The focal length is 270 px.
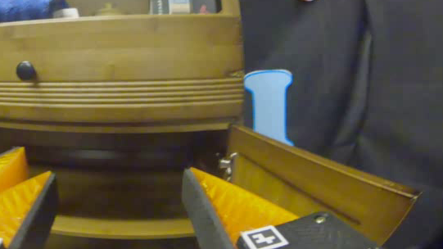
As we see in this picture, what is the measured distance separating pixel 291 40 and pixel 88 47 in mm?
669

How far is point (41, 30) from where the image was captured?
0.233m

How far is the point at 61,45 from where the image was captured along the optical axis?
0.247 meters

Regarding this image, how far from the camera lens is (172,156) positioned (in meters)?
0.682

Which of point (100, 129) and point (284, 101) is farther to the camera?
point (284, 101)

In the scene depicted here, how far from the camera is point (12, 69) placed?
23.1cm

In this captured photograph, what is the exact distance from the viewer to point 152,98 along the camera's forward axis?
29.4 centimetres

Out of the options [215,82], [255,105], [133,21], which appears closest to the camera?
[133,21]

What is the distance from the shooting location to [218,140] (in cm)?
41.4

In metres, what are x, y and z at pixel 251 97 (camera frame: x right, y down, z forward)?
(0.090, -0.083, 0.762)

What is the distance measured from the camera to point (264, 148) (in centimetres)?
27.9

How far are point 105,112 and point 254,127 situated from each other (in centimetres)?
55.8

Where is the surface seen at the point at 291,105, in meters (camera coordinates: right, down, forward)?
(0.224, -0.054, 0.816)

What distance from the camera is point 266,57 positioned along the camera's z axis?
2.475 ft

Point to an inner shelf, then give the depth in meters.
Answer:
(122, 225), 0.413 meters

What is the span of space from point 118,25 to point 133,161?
471 mm

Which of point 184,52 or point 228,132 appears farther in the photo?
point 228,132

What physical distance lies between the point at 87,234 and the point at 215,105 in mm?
320
